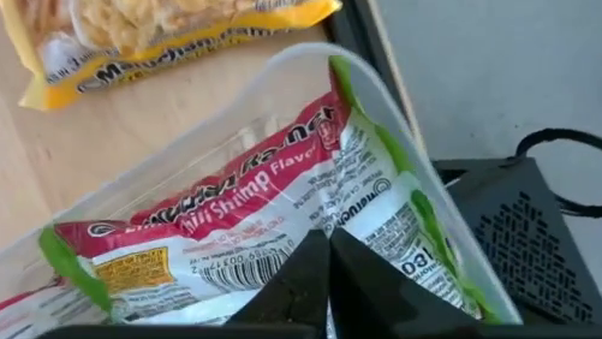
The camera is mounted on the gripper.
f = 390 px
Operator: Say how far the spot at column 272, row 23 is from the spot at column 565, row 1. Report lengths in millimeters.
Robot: Roughly 1309 mm in a straight line.
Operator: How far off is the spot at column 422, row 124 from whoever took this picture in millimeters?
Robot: Maybe 1083 mm.
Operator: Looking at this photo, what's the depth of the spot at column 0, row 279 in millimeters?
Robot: 179 mm or so.
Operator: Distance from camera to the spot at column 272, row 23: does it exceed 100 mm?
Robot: Yes.
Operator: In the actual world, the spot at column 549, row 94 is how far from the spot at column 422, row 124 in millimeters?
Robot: 396 mm
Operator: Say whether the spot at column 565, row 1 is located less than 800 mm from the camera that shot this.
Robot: No.
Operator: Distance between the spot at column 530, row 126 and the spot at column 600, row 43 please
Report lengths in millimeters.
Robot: They're about 323 mm apart.
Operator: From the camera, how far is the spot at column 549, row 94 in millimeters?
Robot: Approximately 1143 mm.
